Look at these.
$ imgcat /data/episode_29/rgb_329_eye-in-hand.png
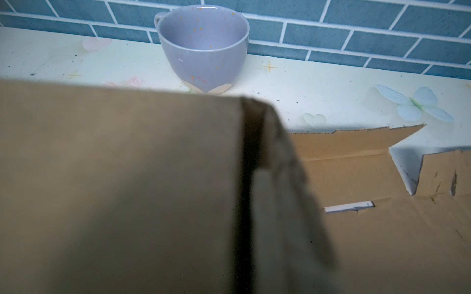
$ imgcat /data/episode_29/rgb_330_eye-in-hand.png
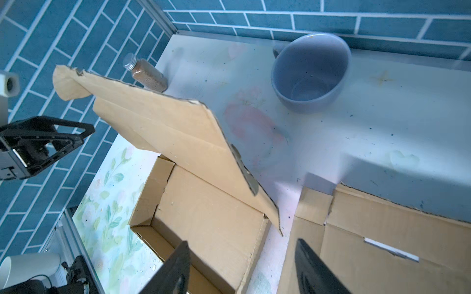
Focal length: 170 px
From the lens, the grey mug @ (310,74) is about 32.4 cm away.
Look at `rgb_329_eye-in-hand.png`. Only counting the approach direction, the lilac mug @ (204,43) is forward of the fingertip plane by 25.9 cm.
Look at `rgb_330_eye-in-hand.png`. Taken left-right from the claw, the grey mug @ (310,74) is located 14.2 cm to the right.
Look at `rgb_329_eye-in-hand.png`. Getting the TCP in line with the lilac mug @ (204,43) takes 5.5 cm to the left and 11.7 cm up.
